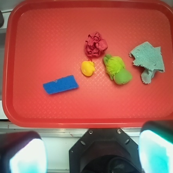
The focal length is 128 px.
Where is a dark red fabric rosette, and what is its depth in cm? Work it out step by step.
Pixel: (95, 44)
Opposite edges: (89, 34), (99, 55)
Size in the image = √((99 − 89)² + (55 − 34)²) = 23 px
Real size ≈ 5.0 cm
Distance = focal length × real size / size in the image = 128 × 5.0 / 23 = 27.8 cm
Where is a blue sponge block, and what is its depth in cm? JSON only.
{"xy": [60, 85], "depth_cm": 27.7}
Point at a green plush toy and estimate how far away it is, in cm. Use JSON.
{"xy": [116, 70], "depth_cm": 26.6}
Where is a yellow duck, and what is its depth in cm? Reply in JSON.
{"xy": [87, 68], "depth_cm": 27.6}
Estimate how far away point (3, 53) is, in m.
0.298
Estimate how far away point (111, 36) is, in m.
0.300
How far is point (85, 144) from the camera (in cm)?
26.6
